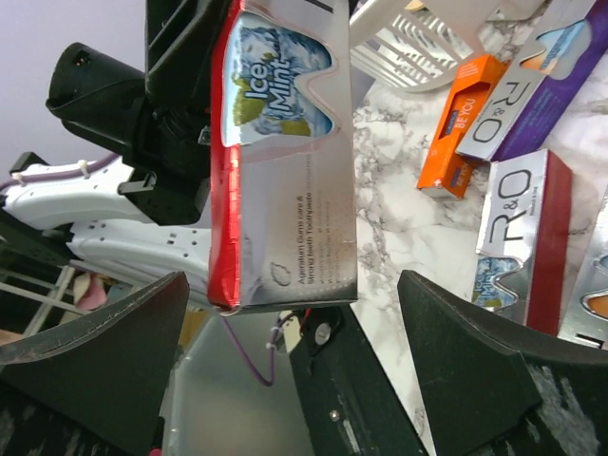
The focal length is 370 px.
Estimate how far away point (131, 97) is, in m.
0.256
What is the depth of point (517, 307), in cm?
24.5
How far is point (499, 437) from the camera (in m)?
0.073
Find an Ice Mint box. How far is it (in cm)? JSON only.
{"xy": [283, 237], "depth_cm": 12.9}
